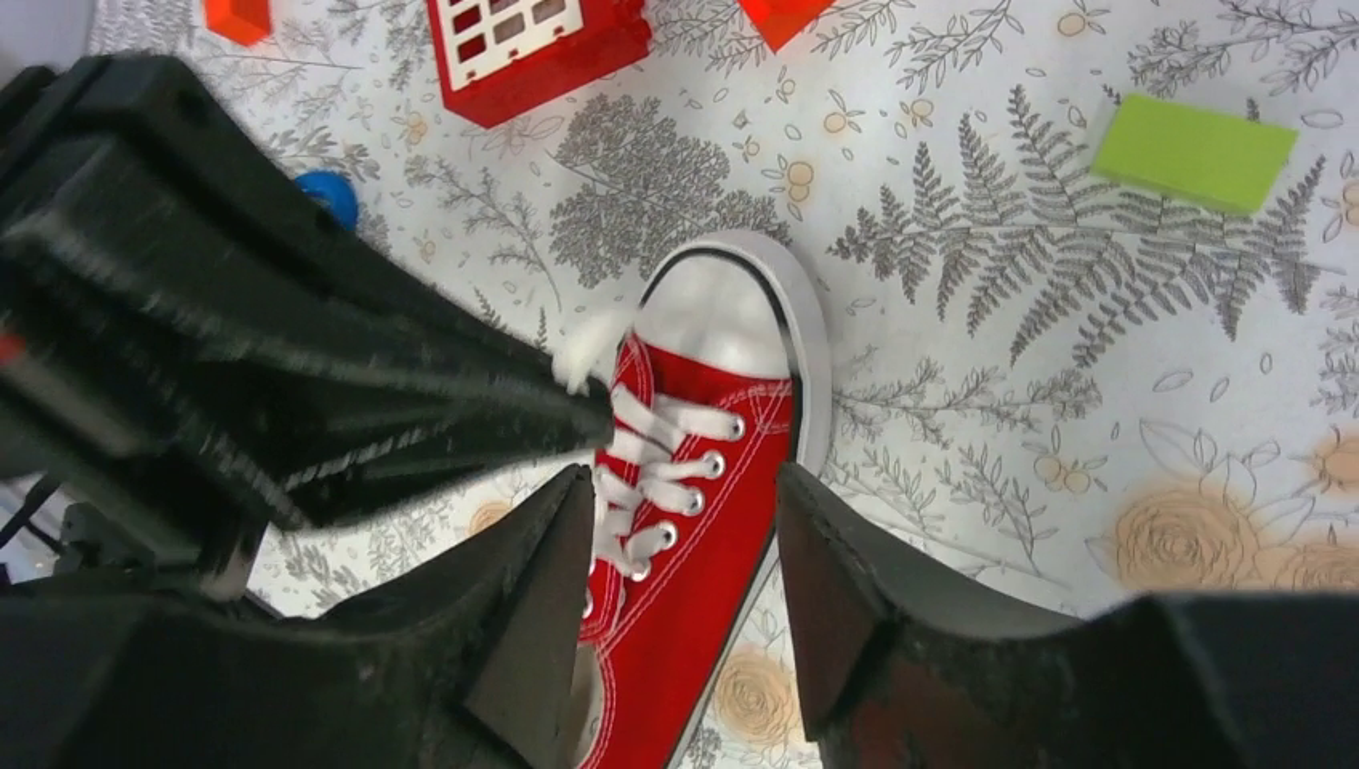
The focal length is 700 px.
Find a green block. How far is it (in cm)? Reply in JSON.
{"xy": [1181, 151], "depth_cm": 22.3}
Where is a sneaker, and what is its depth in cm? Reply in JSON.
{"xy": [720, 396], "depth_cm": 25.8}
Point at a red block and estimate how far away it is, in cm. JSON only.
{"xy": [521, 48], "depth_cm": 30.4}
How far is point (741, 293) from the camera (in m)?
0.25
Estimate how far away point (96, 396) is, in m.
0.12
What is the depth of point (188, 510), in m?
0.15
